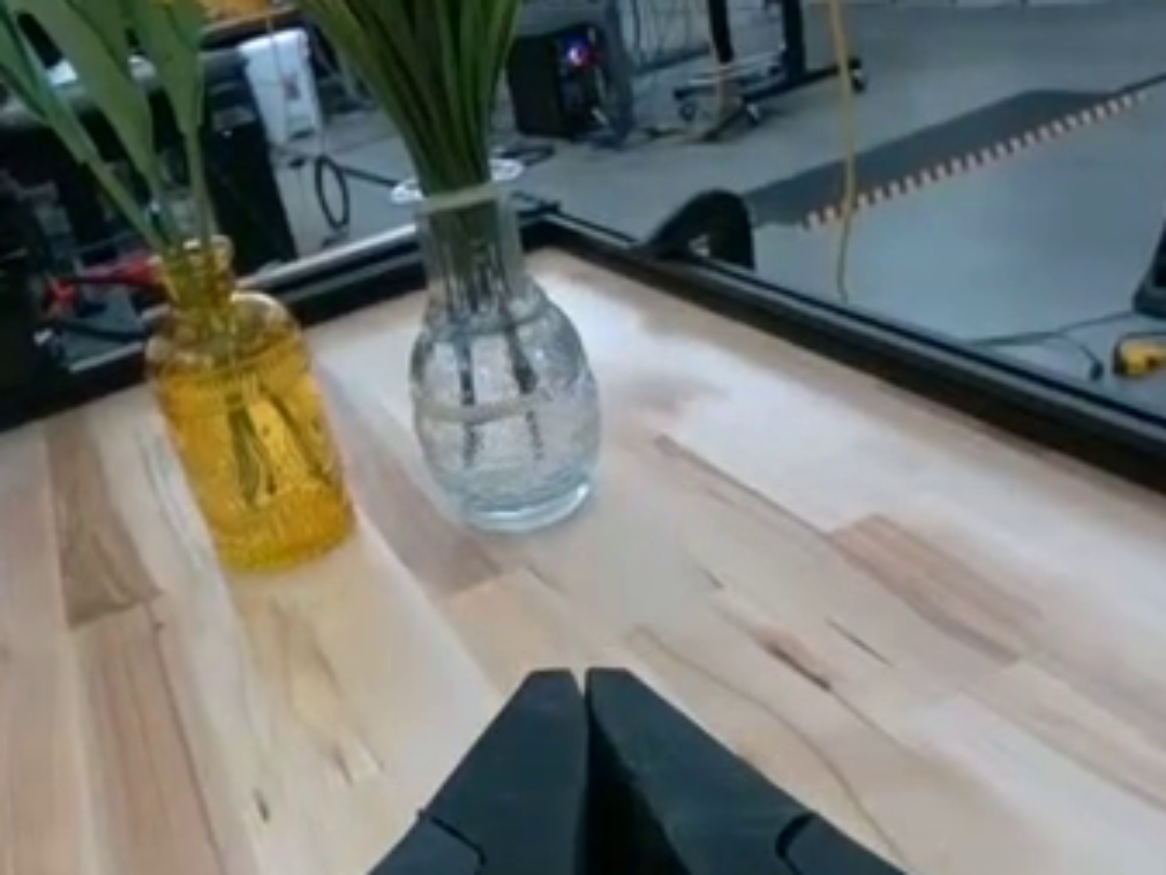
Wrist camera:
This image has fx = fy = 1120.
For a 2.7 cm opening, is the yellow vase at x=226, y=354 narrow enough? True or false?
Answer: false
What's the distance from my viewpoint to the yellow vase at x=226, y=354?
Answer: 43.0 cm
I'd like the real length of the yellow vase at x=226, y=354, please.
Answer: 13.1 cm
